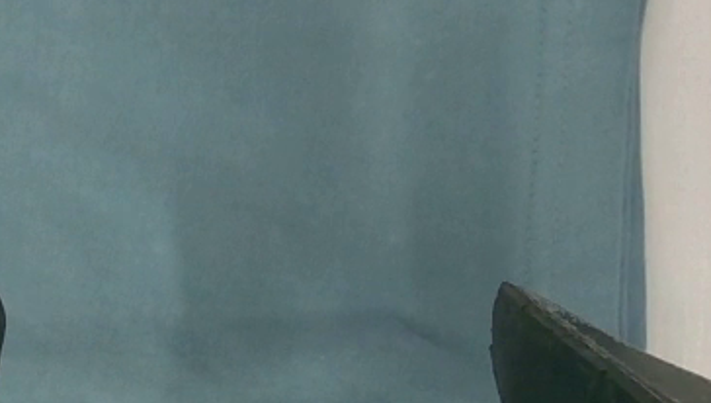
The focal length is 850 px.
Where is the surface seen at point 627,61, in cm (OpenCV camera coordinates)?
(6.9, -3.6, 22.6)

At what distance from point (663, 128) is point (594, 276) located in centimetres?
4.2

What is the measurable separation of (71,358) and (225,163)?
65mm

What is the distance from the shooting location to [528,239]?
223 millimetres

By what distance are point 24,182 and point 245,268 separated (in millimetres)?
63

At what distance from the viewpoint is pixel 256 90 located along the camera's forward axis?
219mm

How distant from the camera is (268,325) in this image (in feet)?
0.713

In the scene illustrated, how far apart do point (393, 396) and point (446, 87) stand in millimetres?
80

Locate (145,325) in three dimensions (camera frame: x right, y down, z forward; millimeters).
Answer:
(-55, 32, 215)

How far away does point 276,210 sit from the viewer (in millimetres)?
218

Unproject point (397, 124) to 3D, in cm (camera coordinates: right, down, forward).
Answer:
(1.0, -2.0, 22.1)

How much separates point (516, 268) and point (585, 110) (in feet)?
0.145

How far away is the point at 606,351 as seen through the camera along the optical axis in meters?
0.112

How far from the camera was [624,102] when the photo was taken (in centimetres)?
22.5

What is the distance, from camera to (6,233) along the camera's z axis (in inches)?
8.38

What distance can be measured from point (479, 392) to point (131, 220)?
3.92 inches

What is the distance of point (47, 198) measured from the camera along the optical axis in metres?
0.214

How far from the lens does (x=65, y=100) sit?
0.705ft
